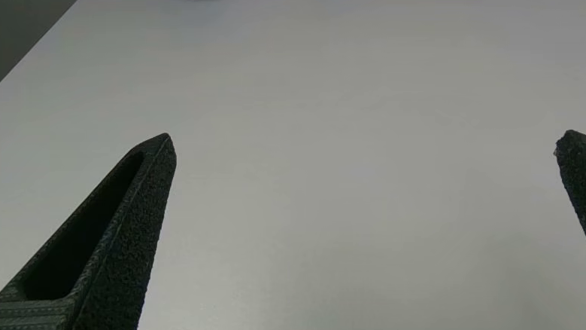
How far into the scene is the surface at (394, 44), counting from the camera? 41.0 cm
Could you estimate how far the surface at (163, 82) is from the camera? 39.4 cm
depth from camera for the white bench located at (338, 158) 31.0 cm
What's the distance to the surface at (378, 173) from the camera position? 29.7 cm
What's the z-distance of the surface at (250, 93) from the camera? 37.2 cm
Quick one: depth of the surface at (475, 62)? 38.0 cm
